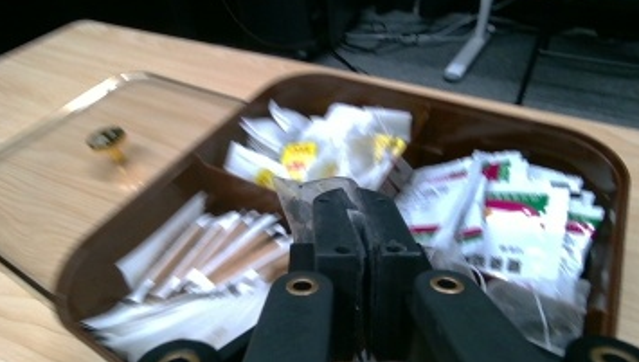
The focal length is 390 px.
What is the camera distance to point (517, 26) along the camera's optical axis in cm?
185.1

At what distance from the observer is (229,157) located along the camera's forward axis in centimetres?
29.2

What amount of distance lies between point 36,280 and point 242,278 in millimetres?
180

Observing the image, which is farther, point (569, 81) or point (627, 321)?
point (569, 81)

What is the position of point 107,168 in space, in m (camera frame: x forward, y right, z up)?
(0.362, -0.198, 0.012)

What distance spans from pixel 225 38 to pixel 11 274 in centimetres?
152.3

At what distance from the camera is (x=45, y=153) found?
1.269 feet

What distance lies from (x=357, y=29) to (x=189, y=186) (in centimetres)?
190.3

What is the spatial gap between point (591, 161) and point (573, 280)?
9.3cm

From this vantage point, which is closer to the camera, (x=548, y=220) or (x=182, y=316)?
(x=182, y=316)

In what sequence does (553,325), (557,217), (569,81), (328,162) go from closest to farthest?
(553,325)
(557,217)
(328,162)
(569,81)

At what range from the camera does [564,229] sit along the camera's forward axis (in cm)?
22.1

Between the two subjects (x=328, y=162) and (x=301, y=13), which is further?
(x=301, y=13)

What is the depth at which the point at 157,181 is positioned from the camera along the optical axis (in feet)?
0.820

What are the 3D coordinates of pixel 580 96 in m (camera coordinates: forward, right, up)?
(1.449, 0.961, 0.311)

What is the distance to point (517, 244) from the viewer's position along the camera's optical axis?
221 millimetres

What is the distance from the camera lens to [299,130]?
12.42 inches

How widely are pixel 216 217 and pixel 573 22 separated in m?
2.033

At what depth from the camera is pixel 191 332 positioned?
18.7 cm

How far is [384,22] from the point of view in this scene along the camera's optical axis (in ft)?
6.676

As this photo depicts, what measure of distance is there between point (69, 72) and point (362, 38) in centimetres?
161.3

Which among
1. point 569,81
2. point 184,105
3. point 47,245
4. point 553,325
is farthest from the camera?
point 569,81

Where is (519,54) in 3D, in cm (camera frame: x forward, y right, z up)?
(172.3, 87.2, 54.9)
